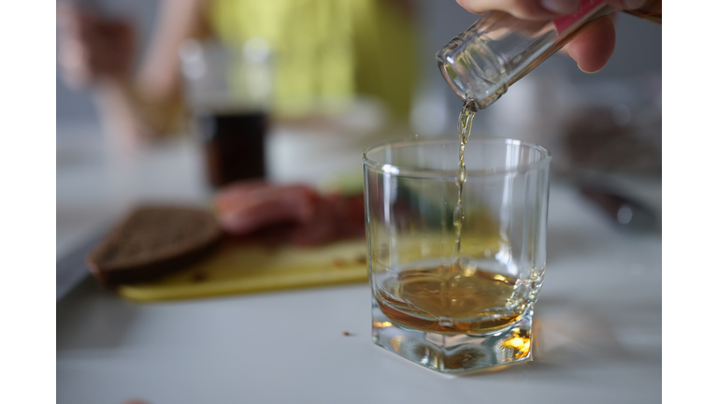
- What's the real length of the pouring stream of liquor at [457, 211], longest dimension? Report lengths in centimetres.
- I'd guess 10.3 cm.
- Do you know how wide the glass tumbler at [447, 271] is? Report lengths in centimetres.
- I'd put it at 7.9 cm.
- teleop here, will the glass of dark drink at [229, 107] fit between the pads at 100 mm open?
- Yes.
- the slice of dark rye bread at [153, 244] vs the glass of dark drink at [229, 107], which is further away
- That's the glass of dark drink.
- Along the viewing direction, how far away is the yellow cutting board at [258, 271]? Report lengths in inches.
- 16.5 in or so.
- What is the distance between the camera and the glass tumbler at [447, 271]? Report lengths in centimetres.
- Maybe 34.2 cm.
